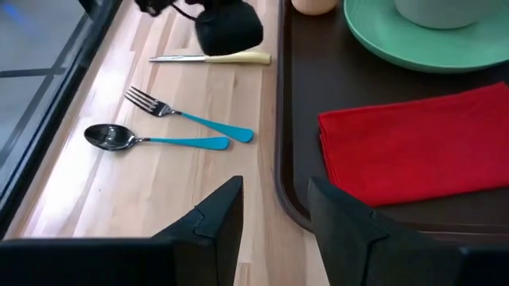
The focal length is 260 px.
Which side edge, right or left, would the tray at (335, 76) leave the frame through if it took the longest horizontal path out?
left
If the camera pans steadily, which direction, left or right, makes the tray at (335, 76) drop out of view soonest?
left
